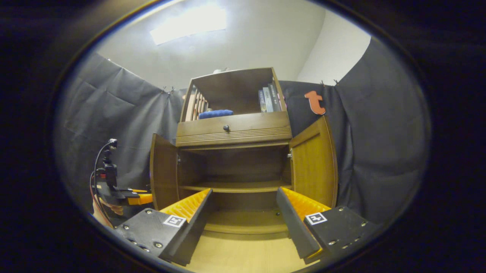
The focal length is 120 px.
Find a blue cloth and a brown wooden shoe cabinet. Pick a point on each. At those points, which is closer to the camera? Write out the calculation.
Blue cloth: pixel (215, 113), depth: about 58.2 cm
Brown wooden shoe cabinet: pixel (233, 129), depth: about 50.1 cm
Depths: 50.1 < 58.2
Closer to the camera: brown wooden shoe cabinet
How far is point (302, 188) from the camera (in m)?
0.360
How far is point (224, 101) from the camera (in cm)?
99.1
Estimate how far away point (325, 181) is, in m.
0.232
